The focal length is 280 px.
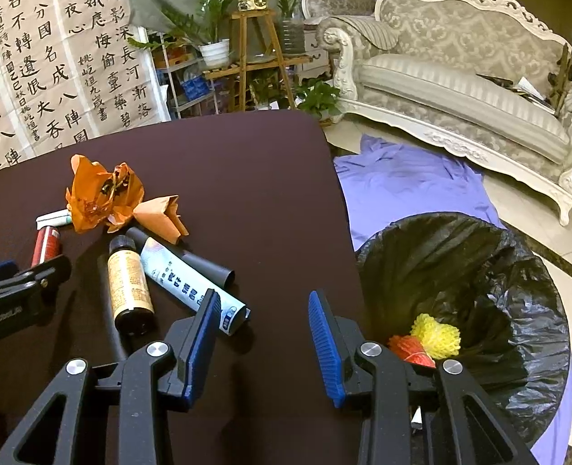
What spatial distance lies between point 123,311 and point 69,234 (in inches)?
5.54

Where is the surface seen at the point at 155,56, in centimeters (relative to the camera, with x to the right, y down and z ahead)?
(-63.6, -88.1, 107.4)

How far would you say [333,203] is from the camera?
0.206m

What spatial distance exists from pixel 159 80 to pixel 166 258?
130.1 cm

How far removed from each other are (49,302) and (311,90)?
1562mm

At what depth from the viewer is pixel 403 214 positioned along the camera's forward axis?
1.078 m

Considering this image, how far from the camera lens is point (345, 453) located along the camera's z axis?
0.091m

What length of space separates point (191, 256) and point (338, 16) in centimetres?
177.8

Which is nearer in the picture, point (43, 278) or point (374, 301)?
point (43, 278)

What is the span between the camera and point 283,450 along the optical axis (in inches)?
3.70

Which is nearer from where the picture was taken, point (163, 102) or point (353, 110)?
point (163, 102)

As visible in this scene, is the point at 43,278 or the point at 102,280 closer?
the point at 43,278

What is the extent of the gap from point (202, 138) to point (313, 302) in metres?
0.251

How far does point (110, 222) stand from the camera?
18.4cm

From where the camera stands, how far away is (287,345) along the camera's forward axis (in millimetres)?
131

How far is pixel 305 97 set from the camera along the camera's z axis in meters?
1.421

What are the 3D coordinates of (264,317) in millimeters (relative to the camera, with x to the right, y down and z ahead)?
(-11, 45, 143)

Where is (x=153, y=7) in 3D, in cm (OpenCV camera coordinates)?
(-55.3, -98.1, 80.7)

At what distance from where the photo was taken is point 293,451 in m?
0.094

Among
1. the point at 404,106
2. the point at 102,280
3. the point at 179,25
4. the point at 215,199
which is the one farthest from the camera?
the point at 404,106

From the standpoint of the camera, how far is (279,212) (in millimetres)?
200

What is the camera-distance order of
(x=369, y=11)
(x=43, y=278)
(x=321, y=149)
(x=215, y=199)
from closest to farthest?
(x=43, y=278) < (x=215, y=199) < (x=321, y=149) < (x=369, y=11)

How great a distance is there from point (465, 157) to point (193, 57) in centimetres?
163.9
